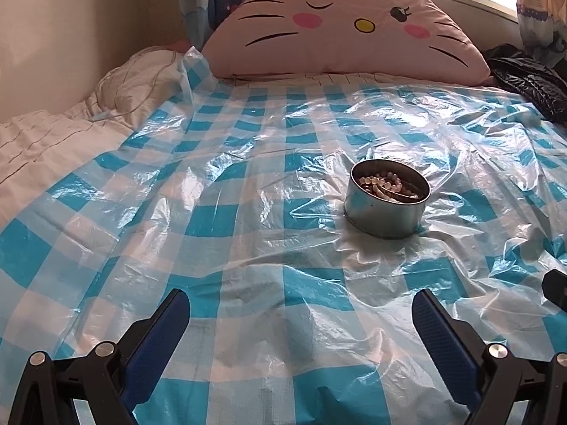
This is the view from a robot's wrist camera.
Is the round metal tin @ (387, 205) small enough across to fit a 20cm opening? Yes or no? yes
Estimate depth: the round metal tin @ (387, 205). About 27.4cm from the camera.
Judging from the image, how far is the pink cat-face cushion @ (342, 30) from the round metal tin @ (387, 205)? Looks like 80.0cm.
